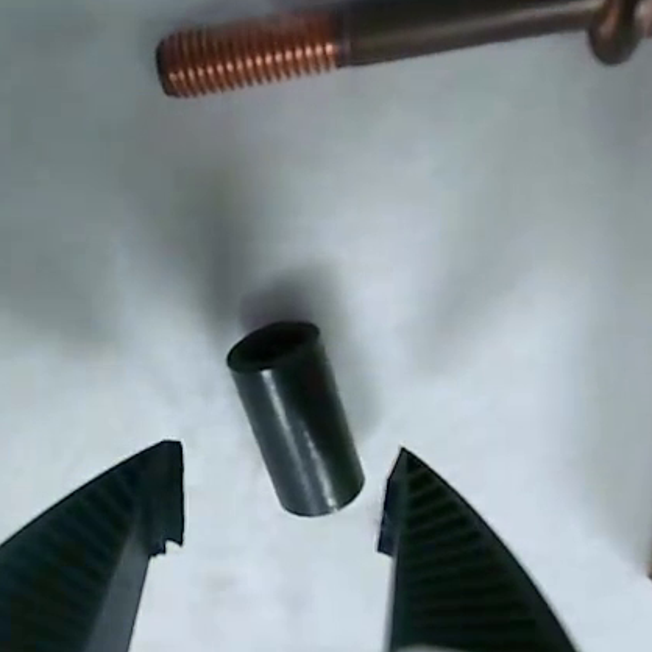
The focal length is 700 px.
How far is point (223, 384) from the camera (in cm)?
13.9
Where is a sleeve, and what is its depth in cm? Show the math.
Location: (295, 418)
Opposite edges: (265, 327), (335, 511)
Span in the image = sqrt((335 - 265)^2 + (511 - 327)^2) = 197 px
Real span: about 3.7 cm
Depth = focal length * real span / span in the image = 700 * 3.7 / 197 = 13.1 cm
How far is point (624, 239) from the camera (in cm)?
12.4
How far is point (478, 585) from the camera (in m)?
0.095
